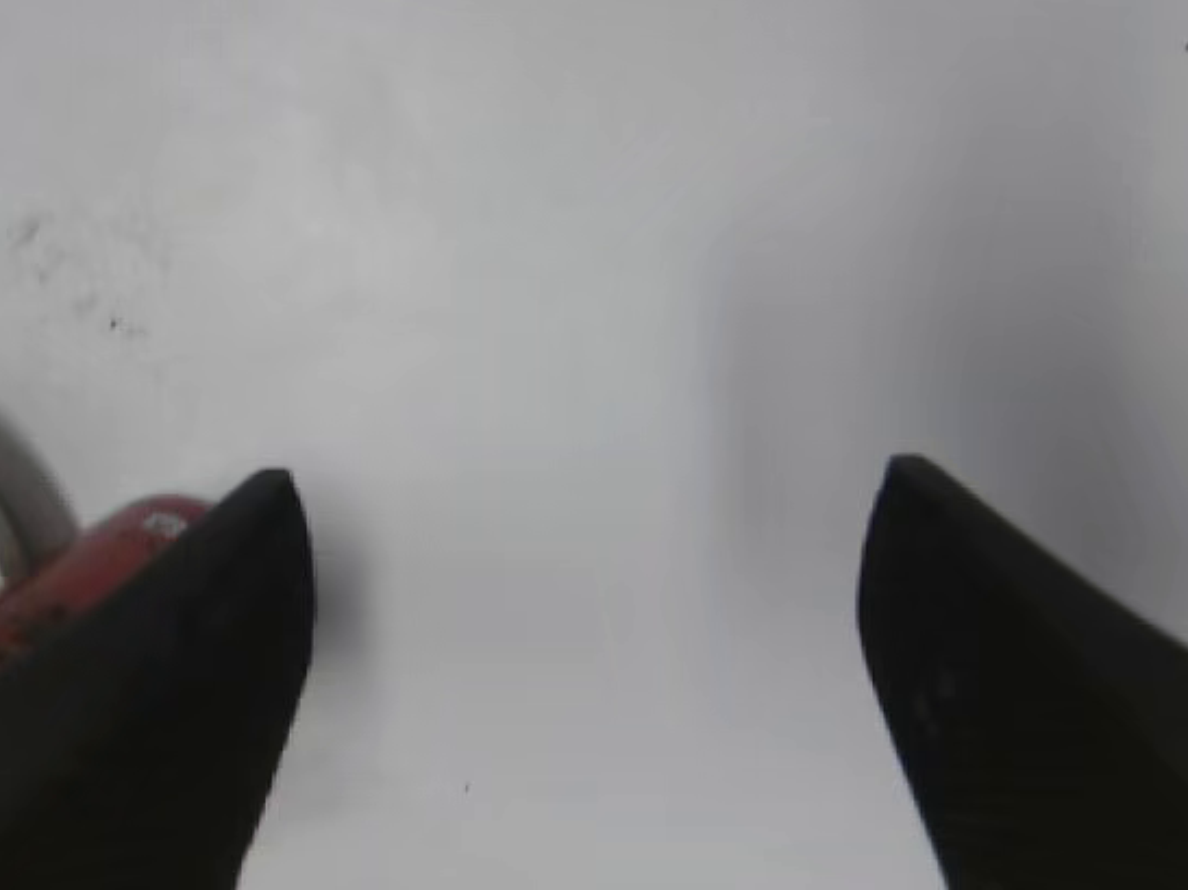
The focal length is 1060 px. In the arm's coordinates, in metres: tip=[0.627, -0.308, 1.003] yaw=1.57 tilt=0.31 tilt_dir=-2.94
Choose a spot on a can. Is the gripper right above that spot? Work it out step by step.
Can: pixel (29, 612)
Where the gripper would land: (620, 328)
Error right in the image ≈ -0.139 m
Error up in the image ≈ -0.058 m
Image right, in the arm's axes = (cos(yaw), sin(yaw)) = (cos(1.57), sin(1.57)) = (0.001, 1.000)
Image up, in the arm's axes = (-sin(yaw), cos(yaw)) = (-1.000, 0.001)
Move = error right × image right + error up × image up = -0.139 × (0.001, 1.000) + (-0.058) × (-1.000, 0.001) = (0.058, -0.139) m
Target = tip + move = (0.627, -0.308) + (0.058, -0.139) = (0.685, -0.447) m
Distance to move = √(0.058² + (-0.139)²) = 0.151 m
Lined up (within 0.02 m)? 0.151 ≥ 0.02, so no
